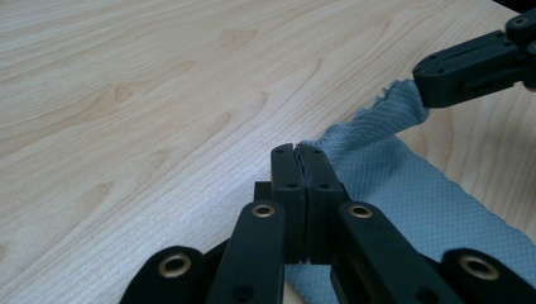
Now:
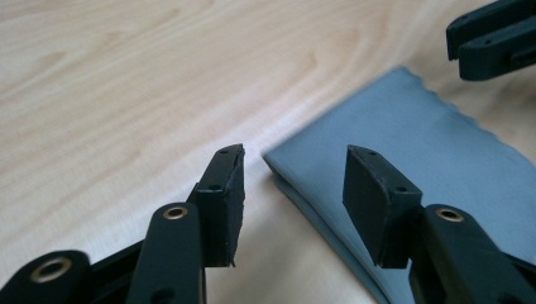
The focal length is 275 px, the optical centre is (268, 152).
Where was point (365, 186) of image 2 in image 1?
on the gripper
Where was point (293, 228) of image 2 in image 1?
out of view
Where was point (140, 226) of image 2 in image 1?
out of view
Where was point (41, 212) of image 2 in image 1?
out of view
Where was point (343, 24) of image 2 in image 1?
hidden
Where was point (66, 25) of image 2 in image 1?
[110, 141]
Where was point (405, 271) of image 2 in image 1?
on the gripper
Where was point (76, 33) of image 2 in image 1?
[122, 152]
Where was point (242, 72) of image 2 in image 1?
hidden
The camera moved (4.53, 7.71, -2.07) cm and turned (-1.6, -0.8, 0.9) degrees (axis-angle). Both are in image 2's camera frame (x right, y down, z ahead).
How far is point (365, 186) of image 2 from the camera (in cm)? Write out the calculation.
Same point in image 1: it moves with the camera, so can't triangulate
Estimated depth: about 8.2 cm
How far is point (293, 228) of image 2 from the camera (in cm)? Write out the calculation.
Same point in image 1: out of view, so can't triangulate
Estimated depth: about 12.8 cm
